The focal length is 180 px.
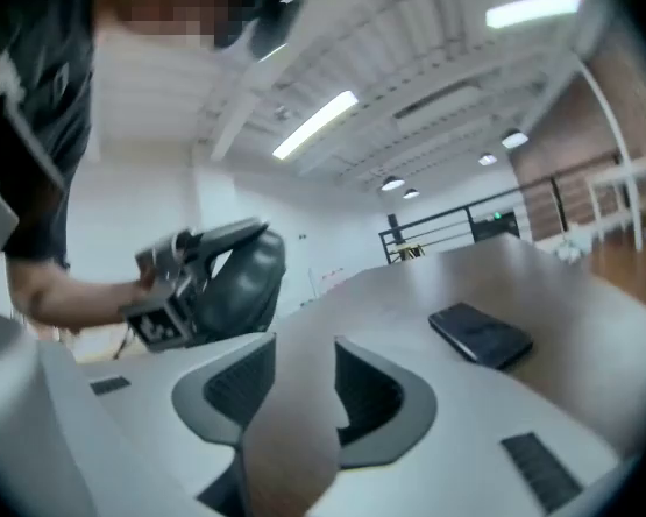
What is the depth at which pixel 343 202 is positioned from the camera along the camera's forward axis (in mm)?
4903

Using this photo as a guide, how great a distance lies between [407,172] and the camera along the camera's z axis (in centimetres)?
537.7

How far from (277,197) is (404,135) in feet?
11.261

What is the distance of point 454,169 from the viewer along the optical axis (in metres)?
4.582

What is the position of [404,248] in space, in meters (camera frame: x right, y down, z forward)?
(1.117, -0.125, 2.304)

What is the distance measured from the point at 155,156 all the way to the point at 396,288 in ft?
10.356

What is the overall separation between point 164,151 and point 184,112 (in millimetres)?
741

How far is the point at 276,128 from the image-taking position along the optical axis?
235.1 cm

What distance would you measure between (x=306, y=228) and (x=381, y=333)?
3419 mm

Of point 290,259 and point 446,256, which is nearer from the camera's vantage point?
point 446,256

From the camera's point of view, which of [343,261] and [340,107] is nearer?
[340,107]

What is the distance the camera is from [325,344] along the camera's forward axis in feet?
1.181

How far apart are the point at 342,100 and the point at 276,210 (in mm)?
2158

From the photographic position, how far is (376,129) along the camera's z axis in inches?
121.42

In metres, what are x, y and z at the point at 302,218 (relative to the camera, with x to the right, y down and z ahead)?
(-0.435, -0.841, 3.579)

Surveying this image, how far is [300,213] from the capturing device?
3.588 meters

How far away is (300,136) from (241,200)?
4.717 feet

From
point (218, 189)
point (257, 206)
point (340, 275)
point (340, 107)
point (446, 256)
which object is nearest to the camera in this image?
point (446, 256)

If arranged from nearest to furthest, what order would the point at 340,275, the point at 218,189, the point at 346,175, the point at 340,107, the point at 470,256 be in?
the point at 470,256, the point at 340,107, the point at 218,189, the point at 340,275, the point at 346,175

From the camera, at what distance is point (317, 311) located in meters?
0.605

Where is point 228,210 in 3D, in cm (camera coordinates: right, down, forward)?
(-131.5, -66.8, 218.6)

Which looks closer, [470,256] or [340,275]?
[470,256]

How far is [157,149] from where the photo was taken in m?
1.604
